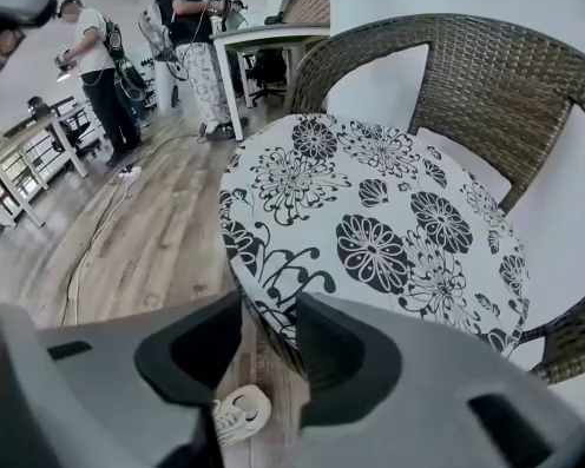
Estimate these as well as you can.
How far back from the lens is the spot at (x=258, y=129)? Reply in plain English.
52.7 in, roughly.
How far back from the lens is the spot at (x=163, y=106)? Reply in plain English.
33.8 in, roughly.
How far back from the lens is the spot at (x=127, y=175)? Reply in plain English.
37.3 in, roughly.
How far back from the lens is the spot at (x=361, y=278)? Reply in plain English.
5.3 in, roughly.
How far back from the lens is the spot at (x=322, y=109)? Reply in plain English.
12.1 in, roughly.
